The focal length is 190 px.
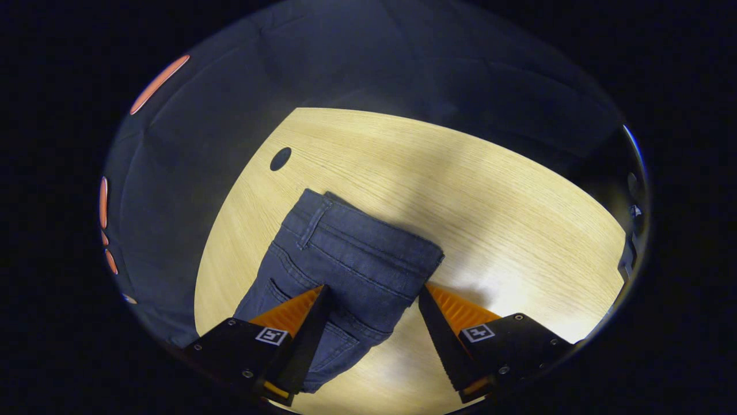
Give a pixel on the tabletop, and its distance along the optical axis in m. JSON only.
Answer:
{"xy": [489, 196], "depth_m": 0.155}

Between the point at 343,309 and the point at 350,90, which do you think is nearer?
the point at 343,309

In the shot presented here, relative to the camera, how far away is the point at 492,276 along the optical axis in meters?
0.130

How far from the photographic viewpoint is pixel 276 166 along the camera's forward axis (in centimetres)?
30.0

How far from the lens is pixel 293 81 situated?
0.984 feet

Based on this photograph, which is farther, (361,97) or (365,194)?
(361,97)

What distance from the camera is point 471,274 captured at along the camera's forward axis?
0.456 feet

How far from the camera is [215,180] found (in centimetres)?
30.4

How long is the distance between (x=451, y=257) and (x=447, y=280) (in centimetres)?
2.4

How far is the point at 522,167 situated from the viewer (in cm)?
14.7

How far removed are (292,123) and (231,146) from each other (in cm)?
15.1

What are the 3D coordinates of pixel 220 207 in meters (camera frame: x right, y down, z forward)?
(-0.375, -0.015, 0.351)

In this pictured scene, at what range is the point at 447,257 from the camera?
0.154m

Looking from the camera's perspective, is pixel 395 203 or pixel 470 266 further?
pixel 395 203

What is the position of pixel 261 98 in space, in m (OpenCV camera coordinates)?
(-0.234, -0.280, 0.274)

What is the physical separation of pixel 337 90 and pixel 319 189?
37.1 centimetres

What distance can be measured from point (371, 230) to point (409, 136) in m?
0.148

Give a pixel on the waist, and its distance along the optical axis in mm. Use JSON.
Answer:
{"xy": [374, 227], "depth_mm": 169}

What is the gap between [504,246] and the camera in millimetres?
133

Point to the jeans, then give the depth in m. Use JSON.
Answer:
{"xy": [339, 270], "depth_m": 0.163}
